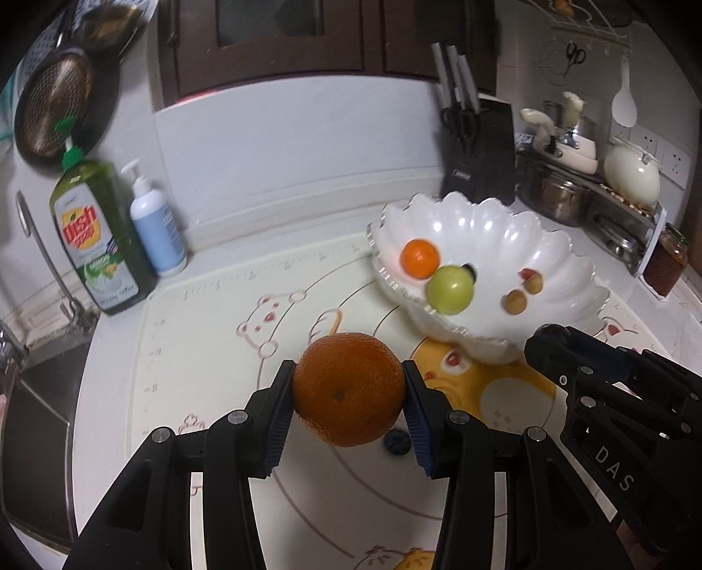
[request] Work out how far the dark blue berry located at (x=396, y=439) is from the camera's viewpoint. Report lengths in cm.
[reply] Roughly 17.3 cm.
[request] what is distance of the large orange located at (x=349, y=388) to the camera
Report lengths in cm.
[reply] Roughly 9.3 cm.
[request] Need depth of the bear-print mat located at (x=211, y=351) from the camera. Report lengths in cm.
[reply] Roughly 25.4 cm.
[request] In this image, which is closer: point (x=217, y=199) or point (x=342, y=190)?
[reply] Point (x=217, y=199).
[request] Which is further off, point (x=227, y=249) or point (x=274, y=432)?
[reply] Point (x=227, y=249).
